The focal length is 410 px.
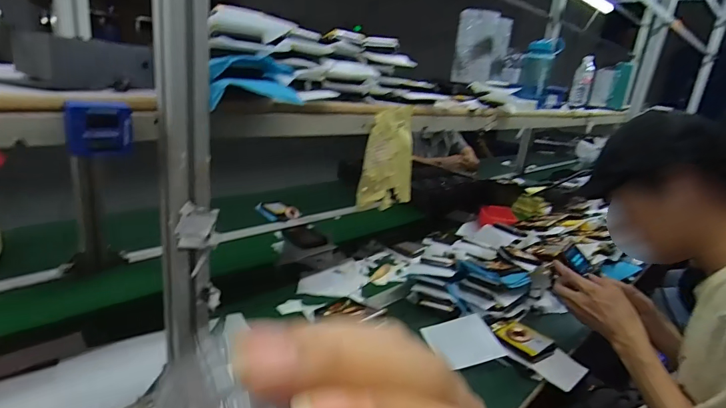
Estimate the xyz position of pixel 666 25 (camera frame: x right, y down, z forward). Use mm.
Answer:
(1164, -686, 1580)

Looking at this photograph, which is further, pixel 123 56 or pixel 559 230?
pixel 559 230

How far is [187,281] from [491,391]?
1.704ft

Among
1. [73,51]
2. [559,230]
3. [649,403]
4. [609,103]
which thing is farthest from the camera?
[609,103]

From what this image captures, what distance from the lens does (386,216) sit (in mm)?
1239

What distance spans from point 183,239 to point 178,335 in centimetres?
12.6

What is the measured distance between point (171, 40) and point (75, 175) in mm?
520

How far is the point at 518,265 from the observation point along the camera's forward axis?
90.3 centimetres

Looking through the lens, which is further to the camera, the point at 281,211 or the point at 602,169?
the point at 281,211

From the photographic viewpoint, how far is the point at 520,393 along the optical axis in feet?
2.183

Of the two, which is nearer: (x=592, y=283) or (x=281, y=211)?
(x=592, y=283)

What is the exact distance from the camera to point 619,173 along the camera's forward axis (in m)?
0.744

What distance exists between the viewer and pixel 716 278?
599 mm

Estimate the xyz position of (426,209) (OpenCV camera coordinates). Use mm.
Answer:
(199, 16, 1289)

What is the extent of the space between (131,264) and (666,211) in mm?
1028

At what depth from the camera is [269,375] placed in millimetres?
112

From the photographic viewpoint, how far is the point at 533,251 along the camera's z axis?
98.8 cm

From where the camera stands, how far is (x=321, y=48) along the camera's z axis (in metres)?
0.631

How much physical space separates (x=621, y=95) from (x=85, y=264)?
204.6 cm

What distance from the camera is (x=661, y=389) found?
1.996ft

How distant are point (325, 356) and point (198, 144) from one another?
0.395m

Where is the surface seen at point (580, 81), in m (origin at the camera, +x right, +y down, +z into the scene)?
(0.984, -0.558, 1.869)

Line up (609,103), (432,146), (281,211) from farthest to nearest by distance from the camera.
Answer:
(432,146), (609,103), (281,211)
